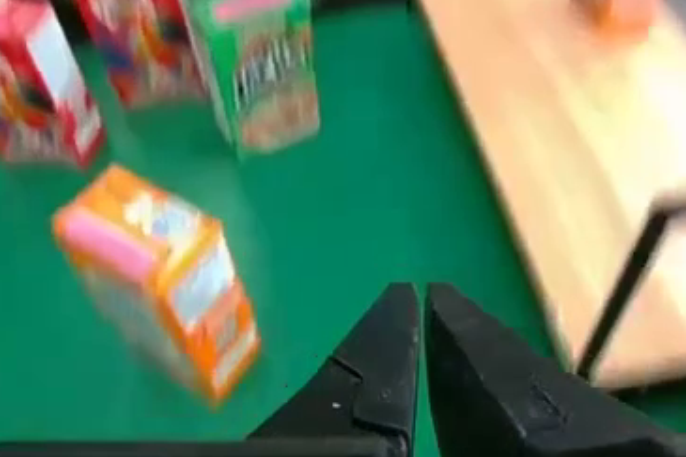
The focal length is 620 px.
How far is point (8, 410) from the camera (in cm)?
35.1
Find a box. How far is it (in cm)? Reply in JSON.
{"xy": [141, 243], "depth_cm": 26.9}
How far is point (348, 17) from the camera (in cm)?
59.9
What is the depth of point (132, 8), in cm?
45.5
